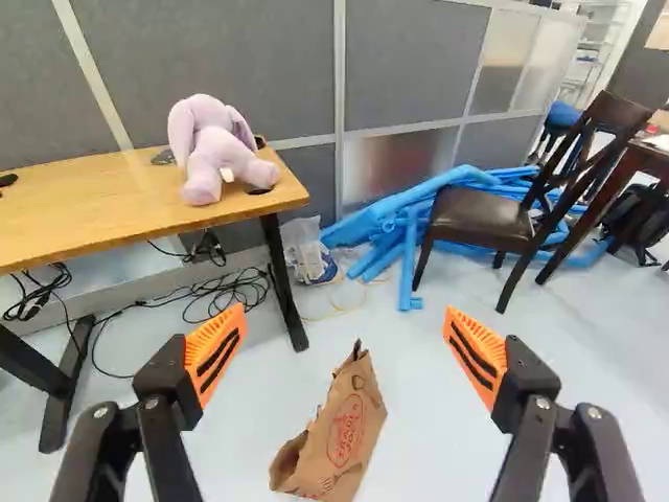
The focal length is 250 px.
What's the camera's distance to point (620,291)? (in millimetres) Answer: Roughly 1366 millimetres from the viewpoint.
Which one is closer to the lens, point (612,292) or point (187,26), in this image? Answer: Looks like point (187,26).
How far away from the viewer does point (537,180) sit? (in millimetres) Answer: Point (537,180) sits about 1103 millimetres away.
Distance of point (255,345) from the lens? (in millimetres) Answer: 1086 millimetres.
